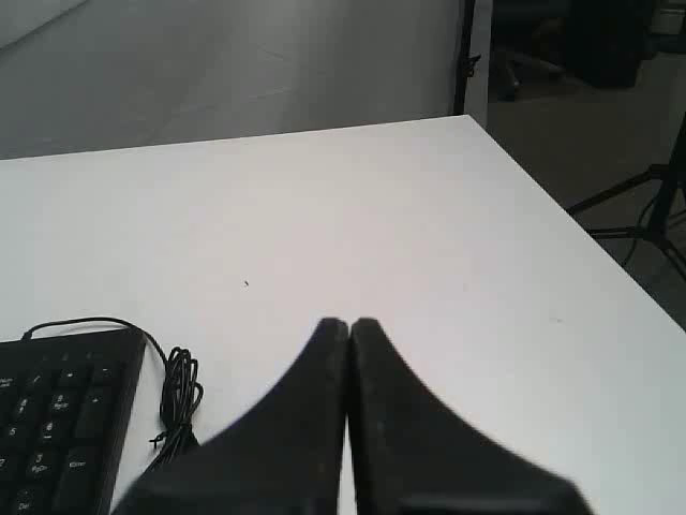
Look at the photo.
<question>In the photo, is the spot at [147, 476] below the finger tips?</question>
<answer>Yes.</answer>
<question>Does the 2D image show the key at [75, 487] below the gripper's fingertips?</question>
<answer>Yes.</answer>
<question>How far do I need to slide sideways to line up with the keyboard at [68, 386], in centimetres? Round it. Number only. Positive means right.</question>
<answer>-15</answer>
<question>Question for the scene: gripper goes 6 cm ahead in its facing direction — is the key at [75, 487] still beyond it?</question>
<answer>Yes.</answer>
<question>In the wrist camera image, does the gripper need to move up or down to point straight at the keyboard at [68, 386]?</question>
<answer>down</answer>
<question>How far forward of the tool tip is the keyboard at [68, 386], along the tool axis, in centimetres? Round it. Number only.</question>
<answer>15</answer>
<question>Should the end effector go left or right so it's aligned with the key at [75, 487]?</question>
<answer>left</answer>
